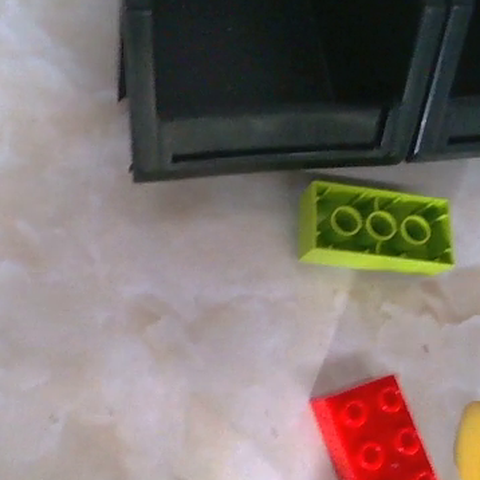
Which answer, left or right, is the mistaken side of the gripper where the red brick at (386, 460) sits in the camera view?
Left.
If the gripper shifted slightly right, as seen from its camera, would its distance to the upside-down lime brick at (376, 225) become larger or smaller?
Smaller.
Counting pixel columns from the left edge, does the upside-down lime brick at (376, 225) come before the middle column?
No.
